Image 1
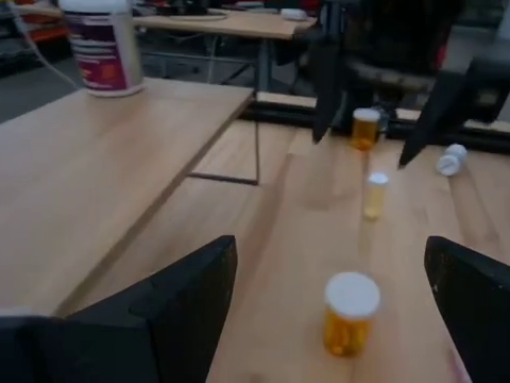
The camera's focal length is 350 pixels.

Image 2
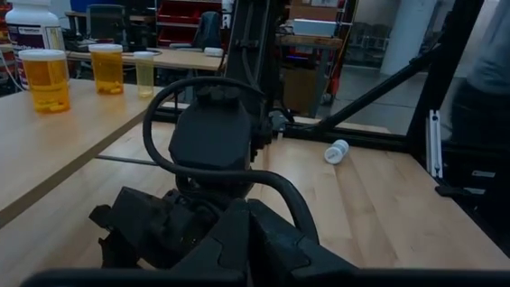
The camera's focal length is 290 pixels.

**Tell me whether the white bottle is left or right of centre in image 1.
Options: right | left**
left

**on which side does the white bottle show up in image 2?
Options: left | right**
left

